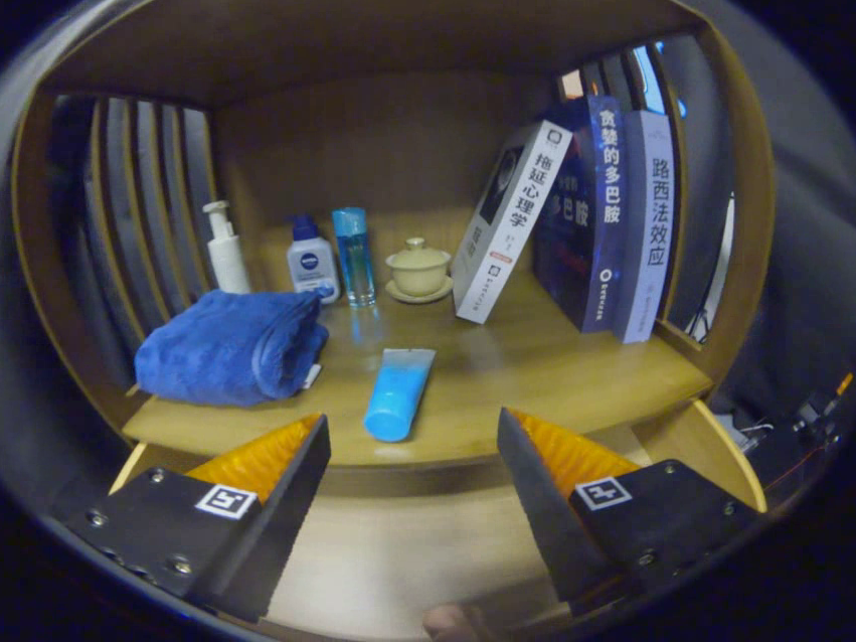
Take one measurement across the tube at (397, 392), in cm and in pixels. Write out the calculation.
Real span ≈ 3.5 cm
Edge pixels: (373, 385), (421, 399)
Apparent span = √((421 - 373)² + (399 - 385)²) = 50 px
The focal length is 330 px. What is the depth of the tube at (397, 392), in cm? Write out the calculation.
Distance from the camera = focal length × real span / apparent span = 330 × 3.5 / 50 = 23.1 cm
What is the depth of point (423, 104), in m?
0.40
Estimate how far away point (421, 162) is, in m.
0.44
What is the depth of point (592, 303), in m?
0.29
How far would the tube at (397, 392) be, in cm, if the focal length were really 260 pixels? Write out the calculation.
Distance from the camera = focal length × real span / apparent span = 260 × 3.5 / 50 = 18.2 cm
